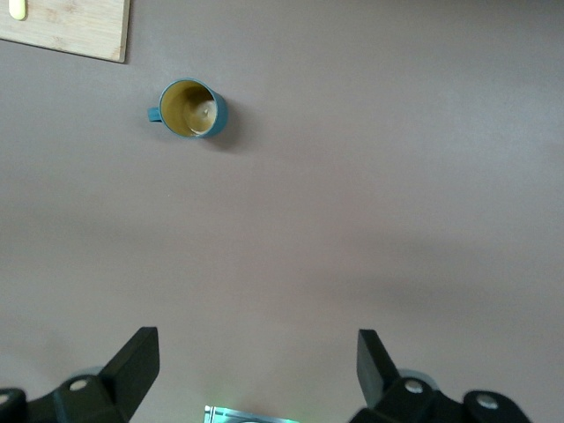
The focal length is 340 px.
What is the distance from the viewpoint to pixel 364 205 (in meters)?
0.590

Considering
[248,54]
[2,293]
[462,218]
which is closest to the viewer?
[248,54]

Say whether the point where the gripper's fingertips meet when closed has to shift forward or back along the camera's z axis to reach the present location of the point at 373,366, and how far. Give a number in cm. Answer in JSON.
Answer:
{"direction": "back", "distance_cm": 4.3}

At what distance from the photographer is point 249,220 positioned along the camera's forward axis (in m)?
0.603

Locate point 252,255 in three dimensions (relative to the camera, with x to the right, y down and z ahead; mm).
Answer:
(-57, 76, 616)

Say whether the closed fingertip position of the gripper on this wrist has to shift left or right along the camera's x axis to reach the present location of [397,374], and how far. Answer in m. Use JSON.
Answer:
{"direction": "right", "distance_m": 0.049}

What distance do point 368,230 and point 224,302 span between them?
0.297 m

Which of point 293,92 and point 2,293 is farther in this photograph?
point 2,293

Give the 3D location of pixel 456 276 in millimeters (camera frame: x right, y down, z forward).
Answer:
(311, 114, 610)

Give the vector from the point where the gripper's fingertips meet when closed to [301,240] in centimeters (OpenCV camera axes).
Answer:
(4.2, -1.1, 44.3)

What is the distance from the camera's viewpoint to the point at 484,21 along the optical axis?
0.523 m

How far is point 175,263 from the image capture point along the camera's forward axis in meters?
0.625

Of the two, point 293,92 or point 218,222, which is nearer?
point 293,92

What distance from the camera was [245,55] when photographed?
546mm

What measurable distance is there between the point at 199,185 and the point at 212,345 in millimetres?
311

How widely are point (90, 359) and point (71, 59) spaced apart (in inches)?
22.03

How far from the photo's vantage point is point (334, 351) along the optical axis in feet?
2.134

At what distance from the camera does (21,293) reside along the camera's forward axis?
2.130 feet

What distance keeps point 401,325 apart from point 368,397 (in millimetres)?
559

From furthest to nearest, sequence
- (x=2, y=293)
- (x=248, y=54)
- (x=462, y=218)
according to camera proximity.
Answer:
(x=2, y=293) > (x=462, y=218) > (x=248, y=54)

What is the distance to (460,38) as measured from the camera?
52.9 centimetres

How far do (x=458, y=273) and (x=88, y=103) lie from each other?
27.90 inches

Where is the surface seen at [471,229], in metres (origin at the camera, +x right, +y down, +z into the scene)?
(0.326, 0.029, 0.592)

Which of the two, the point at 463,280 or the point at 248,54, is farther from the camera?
the point at 463,280

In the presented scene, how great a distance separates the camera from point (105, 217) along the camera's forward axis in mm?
612

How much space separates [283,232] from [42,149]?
17.50 inches

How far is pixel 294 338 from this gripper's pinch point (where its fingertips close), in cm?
51.8
